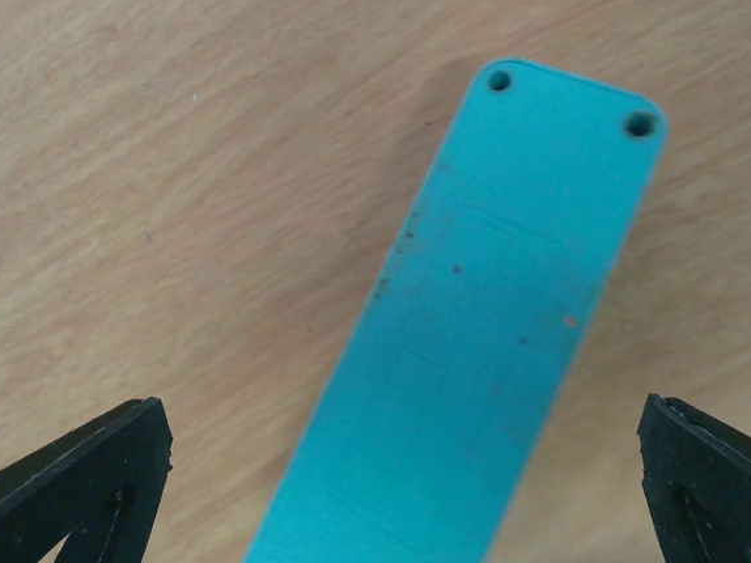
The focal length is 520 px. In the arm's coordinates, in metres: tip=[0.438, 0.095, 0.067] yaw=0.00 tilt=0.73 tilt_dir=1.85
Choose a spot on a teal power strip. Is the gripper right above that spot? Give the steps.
Teal power strip: pixel (482, 327)
Going straight down, the gripper lands at: (427, 417)
Gap right in the image: about 0.013 m
Gap up in the image: about 0.019 m
Image right, in the arm's axes = (cos(yaw), sin(yaw)) = (cos(0.00), sin(0.00)) = (1.000, 0.000)
Image up, in the arm's axes = (-sin(yaw), cos(yaw)) = (0.000, 1.000)
Move = gap right * image right + gap up * image up = 0.013 * (1.000, 0.000) + 0.019 * (0.000, 1.000) = (0.013, 0.019) m
Goal = tip + move = (0.438, 0.095) + (0.013, 0.019) = (0.451, 0.114) m
Length of the move = sqrt(0.013^2 + 0.019^2) = 0.023 m
Lined up (within 0.02 m)? 0.023 >= 0.02, so no
